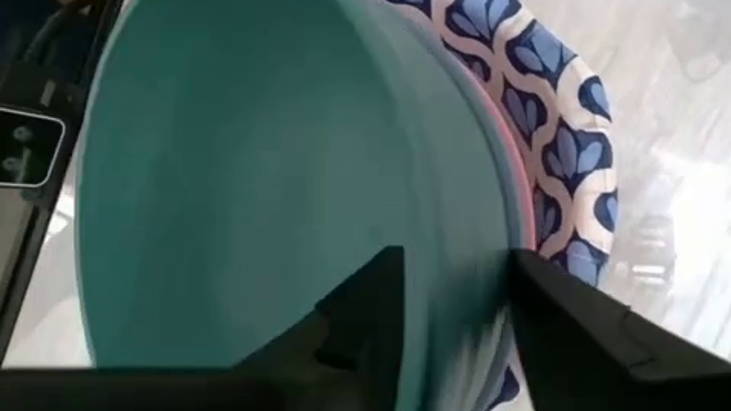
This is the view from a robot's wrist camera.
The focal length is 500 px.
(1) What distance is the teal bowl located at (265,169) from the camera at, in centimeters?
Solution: 18.1 centimeters from the camera.
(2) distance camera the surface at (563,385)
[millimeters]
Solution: I'd say 77 millimeters.
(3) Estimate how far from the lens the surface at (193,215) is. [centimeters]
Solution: Roughly 18.7 centimeters from the viewpoint.
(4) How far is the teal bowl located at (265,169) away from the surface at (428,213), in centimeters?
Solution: 10.4 centimeters or so.
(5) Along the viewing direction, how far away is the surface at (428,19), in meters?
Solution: About 0.172 meters from the camera.
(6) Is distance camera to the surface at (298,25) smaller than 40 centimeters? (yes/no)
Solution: Yes
